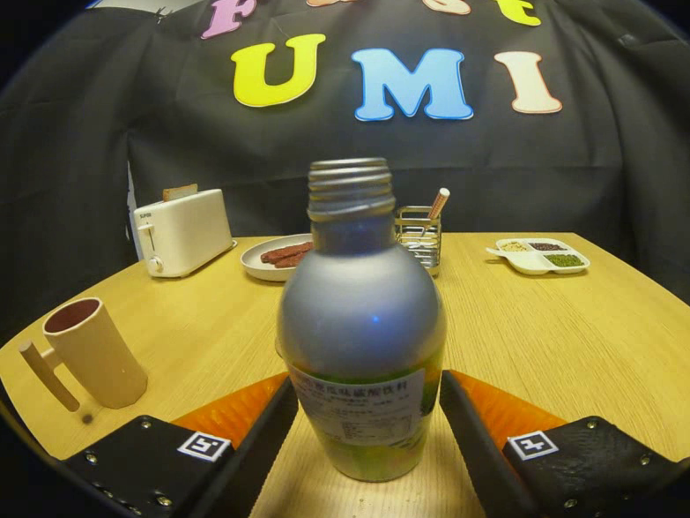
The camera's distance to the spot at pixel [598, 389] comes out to 13.4 cm.
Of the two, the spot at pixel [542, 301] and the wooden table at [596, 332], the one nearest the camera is the wooden table at [596, 332].
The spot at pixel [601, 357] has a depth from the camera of 16.4 cm.
